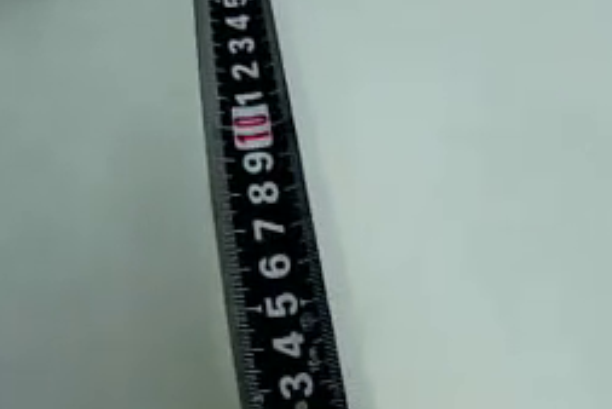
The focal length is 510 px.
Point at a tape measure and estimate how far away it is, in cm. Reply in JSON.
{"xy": [274, 289], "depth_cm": 13.0}
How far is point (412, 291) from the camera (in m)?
0.141
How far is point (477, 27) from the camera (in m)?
0.163
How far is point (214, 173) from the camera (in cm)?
14.3
